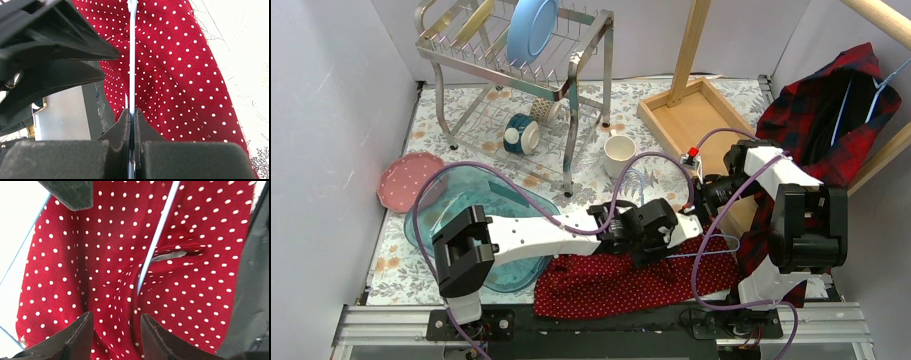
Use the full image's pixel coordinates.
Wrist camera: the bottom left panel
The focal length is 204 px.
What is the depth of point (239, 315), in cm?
22.4
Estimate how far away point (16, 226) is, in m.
0.223
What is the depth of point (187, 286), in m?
0.209
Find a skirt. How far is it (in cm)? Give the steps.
Pixel: (112, 259)
Edge pixels: (25, 266), (233, 302)
Span in the image = sqrt((233 - 25)**2 + (302 - 266)**2) = 211 px
Actual span ~ 20.6 cm
Depth = focal length * actual span / span in the image = 204 * 20.6 / 211 = 19.9 cm
